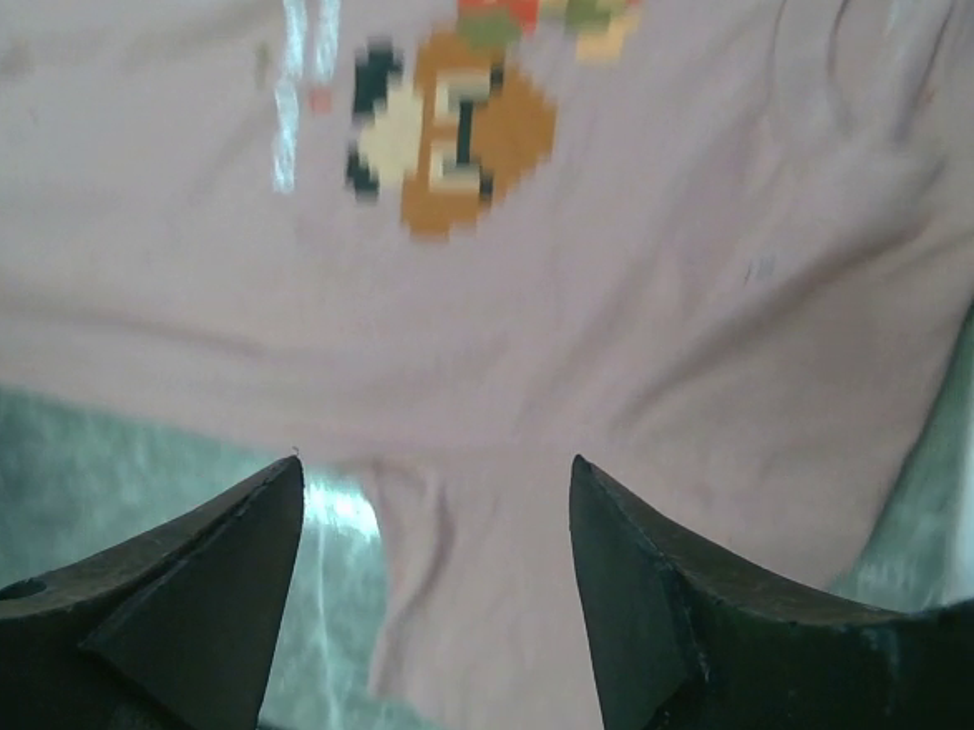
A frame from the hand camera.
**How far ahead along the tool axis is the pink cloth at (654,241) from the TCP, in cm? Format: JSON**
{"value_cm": 16.3}

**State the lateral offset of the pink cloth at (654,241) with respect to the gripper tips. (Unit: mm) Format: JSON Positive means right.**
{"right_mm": 94}

